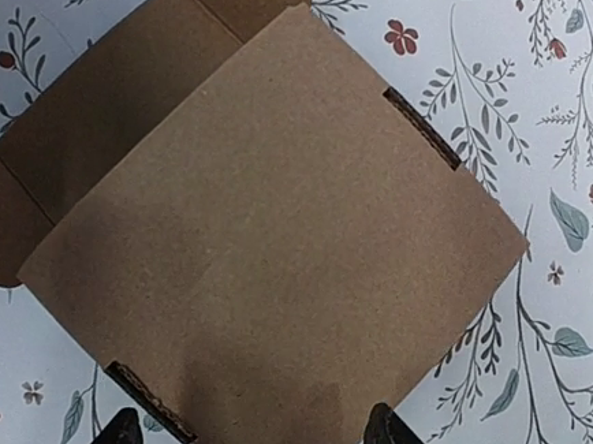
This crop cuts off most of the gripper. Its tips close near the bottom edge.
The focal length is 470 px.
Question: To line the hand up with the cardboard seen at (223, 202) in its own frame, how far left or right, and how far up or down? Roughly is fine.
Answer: The gripper should go 7mm to the left and 34mm up.

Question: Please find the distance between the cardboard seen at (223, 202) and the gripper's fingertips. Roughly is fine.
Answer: 56mm, roughly.

